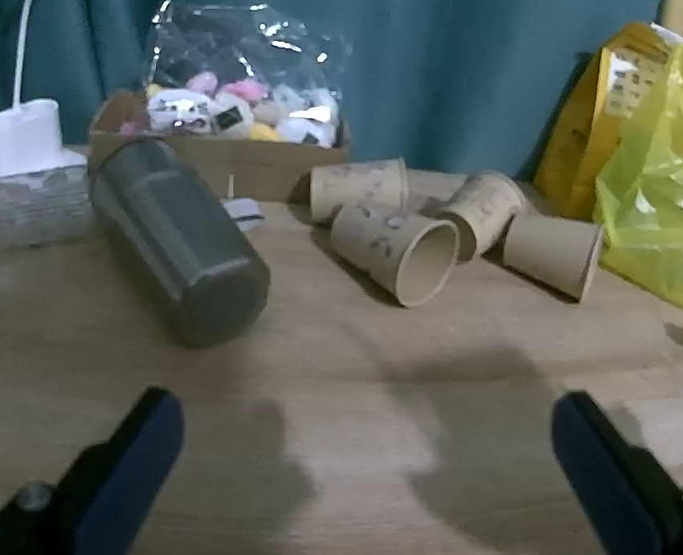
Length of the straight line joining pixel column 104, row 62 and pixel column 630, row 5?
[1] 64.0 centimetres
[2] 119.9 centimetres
[1] 64.0 centimetres
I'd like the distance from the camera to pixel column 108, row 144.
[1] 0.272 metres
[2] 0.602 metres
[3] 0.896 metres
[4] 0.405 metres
[4] 0.405 metres
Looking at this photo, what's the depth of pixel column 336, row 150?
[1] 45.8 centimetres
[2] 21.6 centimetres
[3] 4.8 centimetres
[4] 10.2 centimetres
[1] 45.8 centimetres
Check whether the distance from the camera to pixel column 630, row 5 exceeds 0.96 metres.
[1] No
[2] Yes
[1] No
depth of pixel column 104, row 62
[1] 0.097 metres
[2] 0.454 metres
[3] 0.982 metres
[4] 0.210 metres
[2] 0.454 metres
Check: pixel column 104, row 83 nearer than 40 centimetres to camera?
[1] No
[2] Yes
[1] No
